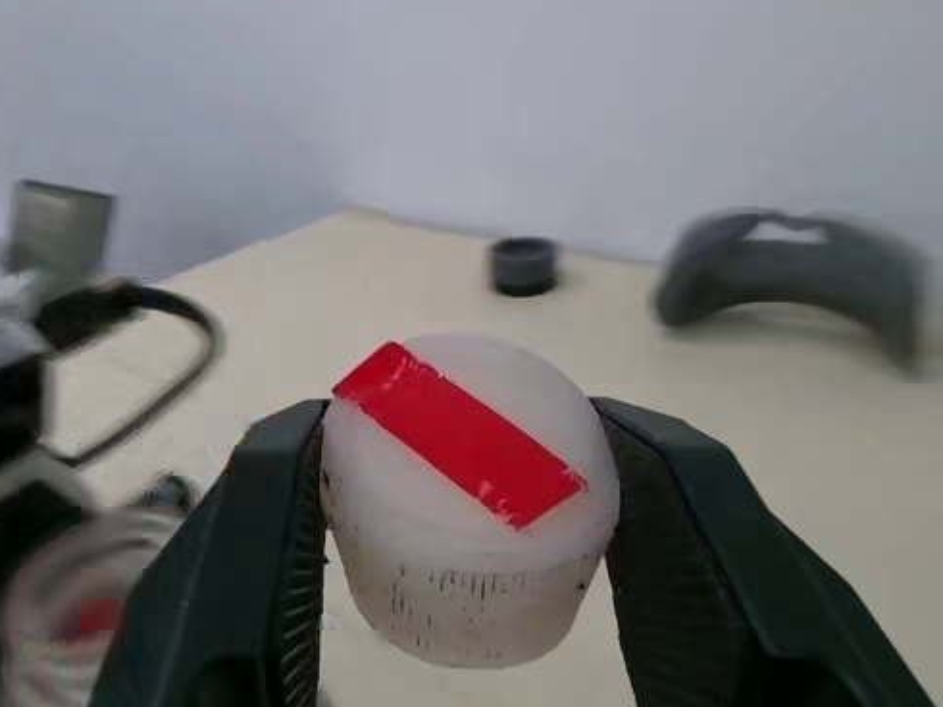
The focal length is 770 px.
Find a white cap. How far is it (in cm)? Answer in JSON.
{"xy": [466, 496], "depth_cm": 8.0}
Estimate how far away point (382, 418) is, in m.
0.09
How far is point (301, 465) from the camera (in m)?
0.08
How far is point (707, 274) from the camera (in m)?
0.54
